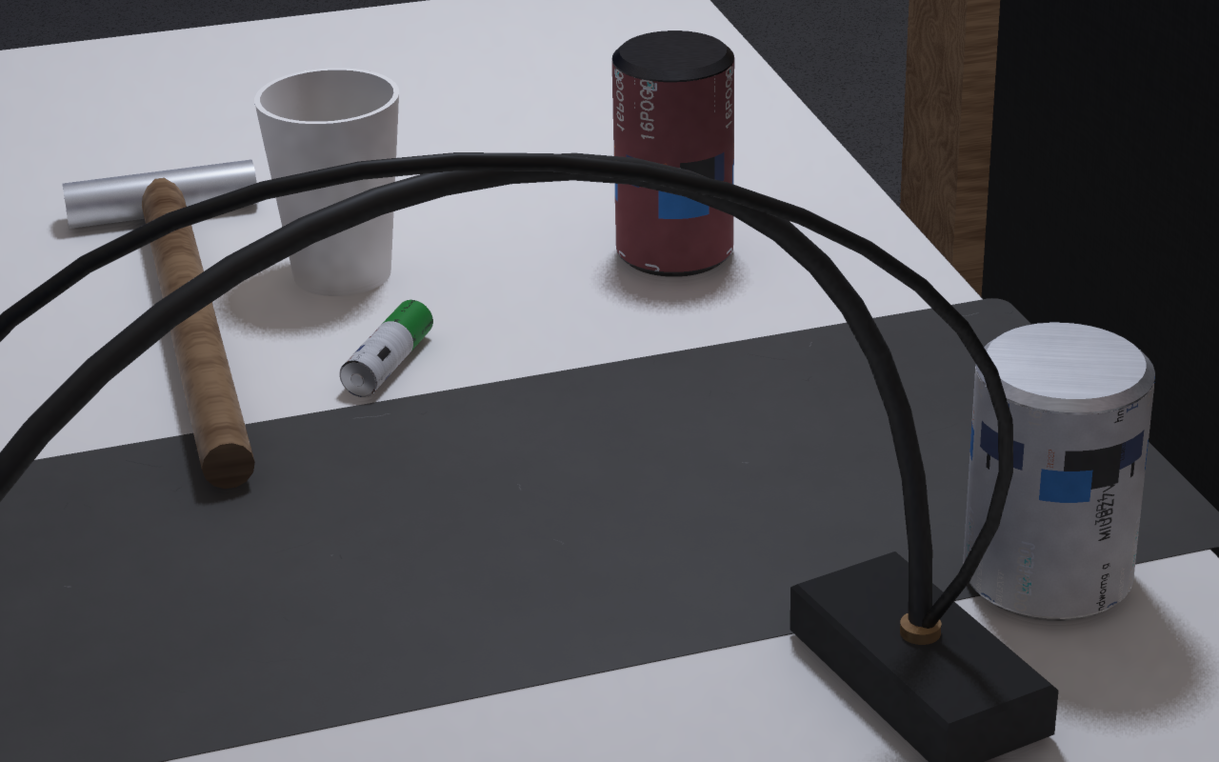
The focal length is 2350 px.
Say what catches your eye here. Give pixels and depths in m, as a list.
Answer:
- battery [386,349]: 1.196 m

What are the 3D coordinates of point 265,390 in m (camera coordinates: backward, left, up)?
(-1.200, 0.176, -0.005)

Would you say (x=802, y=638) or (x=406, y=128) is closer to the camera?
(x=802, y=638)

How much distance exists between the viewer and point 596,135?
4.825 ft

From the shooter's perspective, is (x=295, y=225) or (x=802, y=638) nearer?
(x=295, y=225)

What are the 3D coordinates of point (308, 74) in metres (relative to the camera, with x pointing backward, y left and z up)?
(-1.288, 0.165, 0.168)

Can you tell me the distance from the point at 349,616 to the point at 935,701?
26.3 centimetres

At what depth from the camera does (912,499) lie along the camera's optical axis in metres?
0.951

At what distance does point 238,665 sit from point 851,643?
0.258 metres

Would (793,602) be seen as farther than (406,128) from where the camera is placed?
No

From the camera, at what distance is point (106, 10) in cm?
355.6

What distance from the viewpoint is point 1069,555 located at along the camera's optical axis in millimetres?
987

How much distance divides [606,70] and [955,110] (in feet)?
1.999

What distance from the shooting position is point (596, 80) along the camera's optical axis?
154.9 cm

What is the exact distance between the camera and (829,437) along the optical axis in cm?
114.6

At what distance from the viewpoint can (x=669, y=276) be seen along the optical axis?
1300mm

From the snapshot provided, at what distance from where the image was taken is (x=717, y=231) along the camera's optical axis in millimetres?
1292

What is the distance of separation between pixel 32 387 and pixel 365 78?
0.247 m
